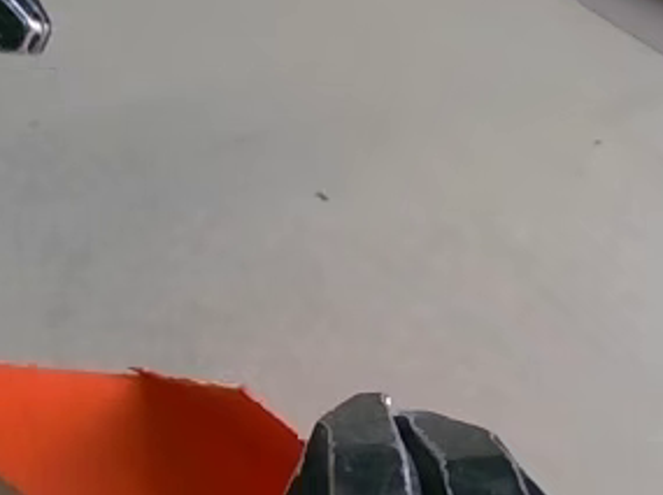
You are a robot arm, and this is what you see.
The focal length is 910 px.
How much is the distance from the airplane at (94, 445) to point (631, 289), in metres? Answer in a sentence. Measured in 3D, the distance from the airplane at (94, 445) to point (631, 289) is 0.157 m.
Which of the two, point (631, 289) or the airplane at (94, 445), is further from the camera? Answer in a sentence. When point (631, 289) and the airplane at (94, 445) are compared by camera distance, the farther is point (631, 289).
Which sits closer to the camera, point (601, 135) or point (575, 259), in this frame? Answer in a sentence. Of point (601, 135) and point (575, 259), the lower depth value goes to point (575, 259).
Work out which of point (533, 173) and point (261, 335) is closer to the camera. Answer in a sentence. In this photo, of point (533, 173) and point (261, 335), the one closer to the camera is point (261, 335).
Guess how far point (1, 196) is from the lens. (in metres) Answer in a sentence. From the viewpoint of this photo, point (1, 196) is 0.249 m away.
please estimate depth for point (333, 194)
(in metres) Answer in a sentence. Point (333, 194) appears at a camera distance of 0.268 m.
